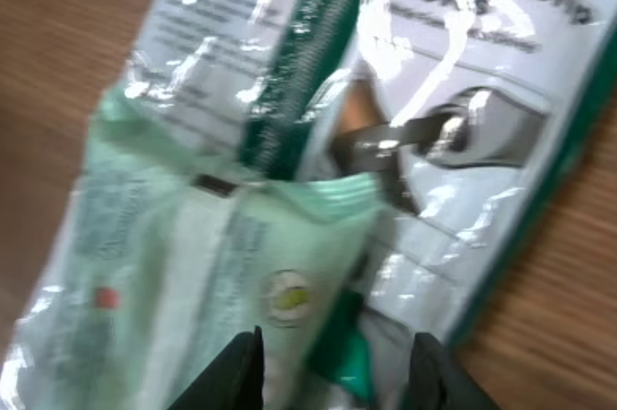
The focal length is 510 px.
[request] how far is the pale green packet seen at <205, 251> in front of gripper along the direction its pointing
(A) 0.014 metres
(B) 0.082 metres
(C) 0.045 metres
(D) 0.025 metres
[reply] D
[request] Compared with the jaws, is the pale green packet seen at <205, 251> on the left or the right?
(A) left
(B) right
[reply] A
